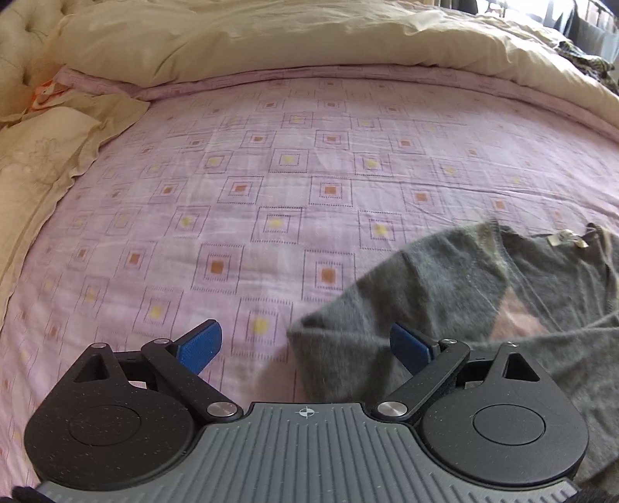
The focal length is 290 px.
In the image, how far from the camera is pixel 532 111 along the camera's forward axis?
344 millimetres

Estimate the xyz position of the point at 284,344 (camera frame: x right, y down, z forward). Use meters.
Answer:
(-0.013, 0.051, 0.167)

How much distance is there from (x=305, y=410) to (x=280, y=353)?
103 millimetres

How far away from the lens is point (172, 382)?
6.9 cm

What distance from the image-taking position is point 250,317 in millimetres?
176

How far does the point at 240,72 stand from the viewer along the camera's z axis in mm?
384

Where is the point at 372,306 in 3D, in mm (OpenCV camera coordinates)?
(39, 28, 166)

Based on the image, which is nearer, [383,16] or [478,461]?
[478,461]

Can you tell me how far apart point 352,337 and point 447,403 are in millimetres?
92

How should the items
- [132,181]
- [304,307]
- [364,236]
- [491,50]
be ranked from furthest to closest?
1. [491,50]
2. [132,181]
3. [364,236]
4. [304,307]

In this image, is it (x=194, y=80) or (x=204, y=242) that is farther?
(x=194, y=80)

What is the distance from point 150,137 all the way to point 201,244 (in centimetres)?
23.9

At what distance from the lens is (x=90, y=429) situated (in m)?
0.044

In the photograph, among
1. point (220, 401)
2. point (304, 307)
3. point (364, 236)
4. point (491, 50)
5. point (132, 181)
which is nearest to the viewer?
point (220, 401)

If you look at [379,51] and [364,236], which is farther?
[379,51]

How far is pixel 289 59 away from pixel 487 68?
34.5cm

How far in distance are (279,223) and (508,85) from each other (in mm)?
502

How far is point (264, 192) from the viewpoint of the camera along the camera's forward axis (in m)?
0.242

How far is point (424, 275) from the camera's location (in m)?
0.171

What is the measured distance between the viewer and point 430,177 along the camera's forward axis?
24.3 centimetres

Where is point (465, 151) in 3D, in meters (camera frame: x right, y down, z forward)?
(0.173, -0.117, 0.266)

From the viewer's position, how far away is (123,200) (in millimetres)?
258

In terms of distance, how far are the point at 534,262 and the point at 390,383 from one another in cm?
15.6
